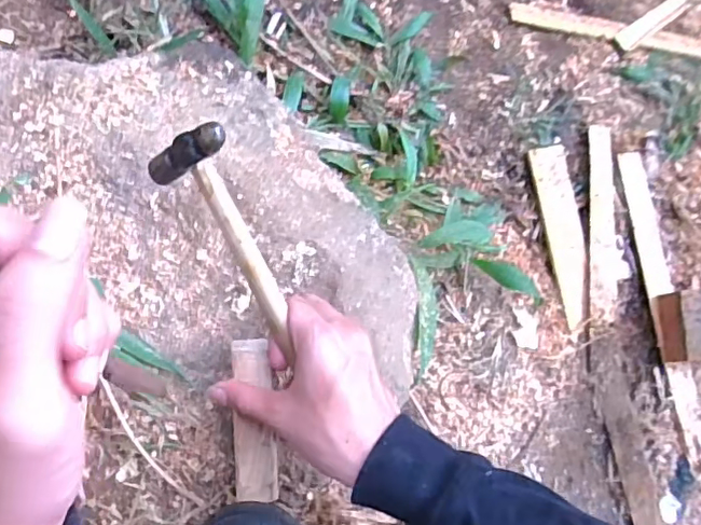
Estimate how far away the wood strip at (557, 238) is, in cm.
72.3
